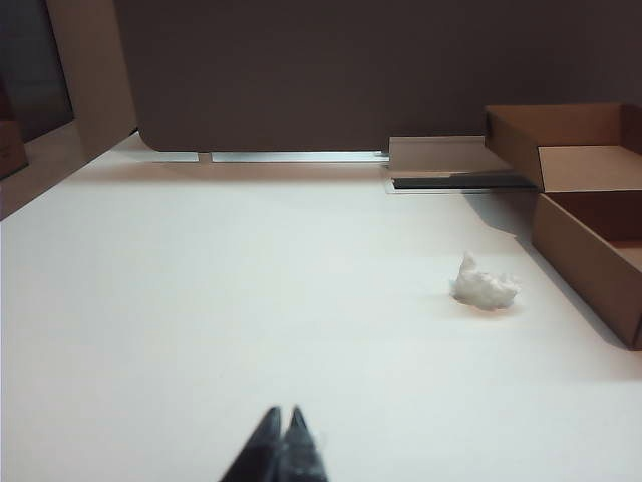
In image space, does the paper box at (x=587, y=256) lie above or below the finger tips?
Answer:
Above.
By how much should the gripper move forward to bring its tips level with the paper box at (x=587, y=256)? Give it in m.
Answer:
0.288 m.
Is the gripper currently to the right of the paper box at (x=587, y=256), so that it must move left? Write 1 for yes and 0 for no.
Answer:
0
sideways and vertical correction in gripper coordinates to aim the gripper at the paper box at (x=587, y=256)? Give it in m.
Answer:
0.236 m right and 0.129 m down.
